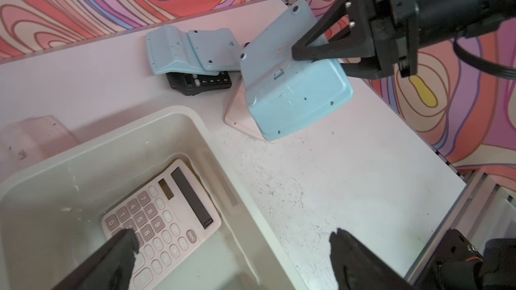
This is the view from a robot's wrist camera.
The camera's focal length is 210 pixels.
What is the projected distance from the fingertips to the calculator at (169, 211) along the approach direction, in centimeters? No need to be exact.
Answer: About 16 centimeters
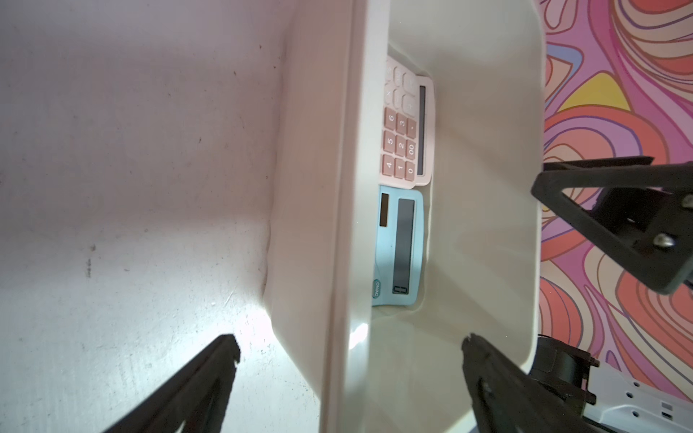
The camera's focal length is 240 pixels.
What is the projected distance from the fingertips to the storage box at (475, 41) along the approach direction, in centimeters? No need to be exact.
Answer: About 21 centimeters
